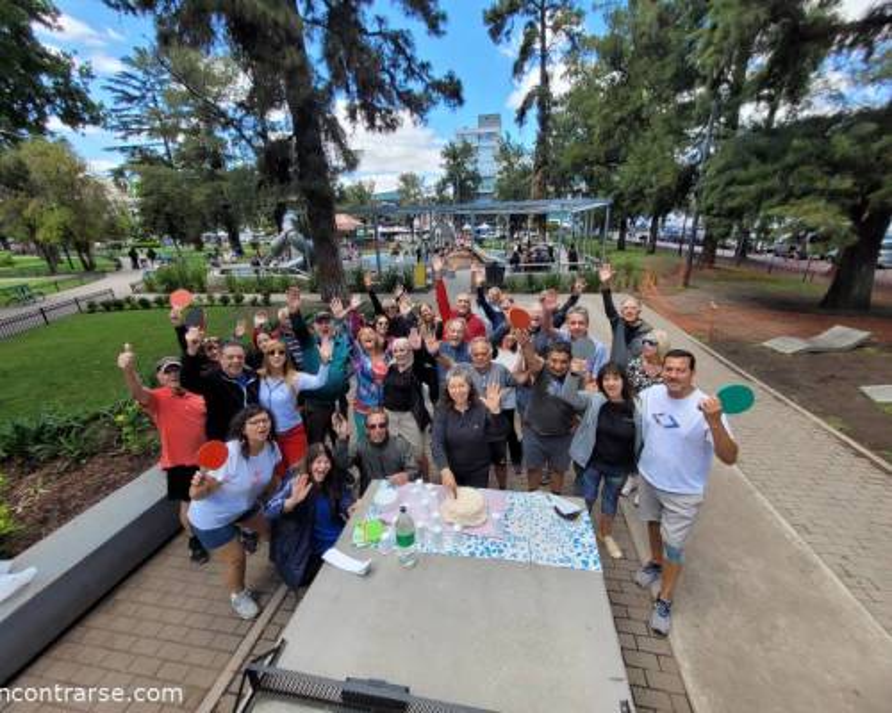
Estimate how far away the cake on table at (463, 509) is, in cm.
284.6
